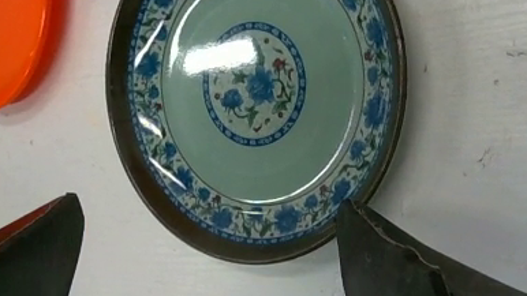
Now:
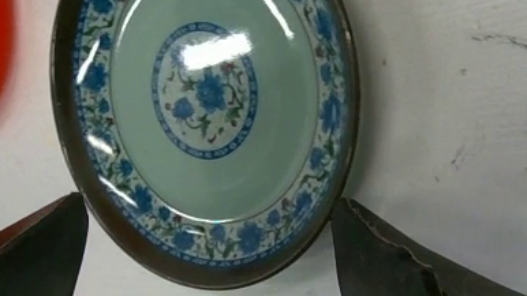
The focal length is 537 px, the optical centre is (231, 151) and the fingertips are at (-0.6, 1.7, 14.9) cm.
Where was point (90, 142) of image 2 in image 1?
[140, 124]
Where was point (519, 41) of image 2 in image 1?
out of view
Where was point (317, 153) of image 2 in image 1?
[358, 145]
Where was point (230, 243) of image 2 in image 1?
[267, 223]
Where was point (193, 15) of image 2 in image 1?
[250, 15]
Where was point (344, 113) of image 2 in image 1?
[389, 110]
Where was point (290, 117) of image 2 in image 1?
[335, 112]
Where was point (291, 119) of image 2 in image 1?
[336, 114]
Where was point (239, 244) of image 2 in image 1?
[276, 225]
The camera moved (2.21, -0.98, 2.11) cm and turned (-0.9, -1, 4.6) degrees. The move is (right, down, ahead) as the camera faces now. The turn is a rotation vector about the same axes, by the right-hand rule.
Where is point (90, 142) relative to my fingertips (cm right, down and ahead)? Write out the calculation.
Same point in image 1: (140, 124)
Lens distortion: small
Without the rotation = (140, 124) rotated by (0.9, 1, -4.6) degrees = (147, 123)
Parallax in x = 147 − 90 = 57 px
Pixels from centre = 147 − 231 = -84 px
Depth = (focal length × move right − pixels from centre × move ahead) / parallax = (537 × 2.21 − (-84) × 2.11) / 57 = (1186.77 − (-177.24)) / 57 = 1364.01 / 57 = 23.9 cm
Right of the camera = (x − centre x) × depth / focal length = (90 − 231) × 23.9 / 537 = -6.3 cm
Down from the camera = (y − centre y) × depth / focal length = (142 − 151) × 23.9 / 537 = -0.4 cm
Offset = (right, down, depth) − fingertips = (-6.3, -0.4, 23.9) − (-0.6, 1.7, 14.9) = (-5.7, -2.1, 9.0) cm
Between the fingers? no
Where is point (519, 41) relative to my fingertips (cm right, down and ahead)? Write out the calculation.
Same point in image 1: out of view, so can't triangulate
Depth by eye ≈ 14.3 cm
Right of the camera = (x − centre x) × depth / focal length = (519 − 231) × 14.3 / 537 = 7.7 cm
Down from the camera = (y − centre y) × depth / focal length = (41 − 151) × 14.3 / 537 = -2.9 cm
Offset = (right, down, depth) − fingertips = (7.7, -2.9, 14.3) − (-0.6, 1.7, 14.9) = (8.3, -4.6, -0.6) cm
Between the fingers? no
